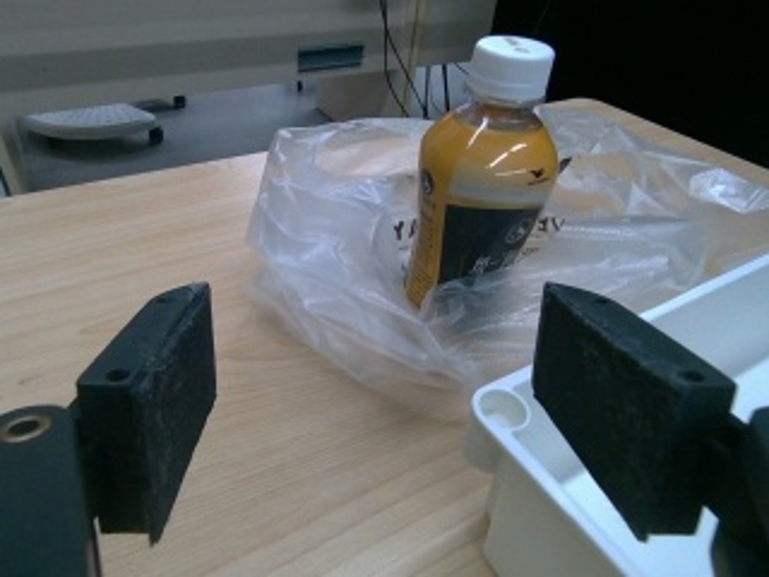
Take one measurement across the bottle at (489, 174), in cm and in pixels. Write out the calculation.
Physical size ≈ 5.4 cm
Edges: (420, 167), (554, 181)
Size in pixels = √((554 - 420)² + (181 - 167)²) = 135 px
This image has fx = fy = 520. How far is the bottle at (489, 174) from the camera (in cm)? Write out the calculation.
Depth = focal length × physical size / size in pixels = 520 × 5.4 / 135 = 20.8 cm
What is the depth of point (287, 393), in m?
0.273
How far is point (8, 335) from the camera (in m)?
0.297
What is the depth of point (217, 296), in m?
0.329
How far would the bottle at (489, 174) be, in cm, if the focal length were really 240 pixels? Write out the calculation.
Depth = focal length × physical size / size in pixels = 240 × 5.4 / 135 = 9.6 cm
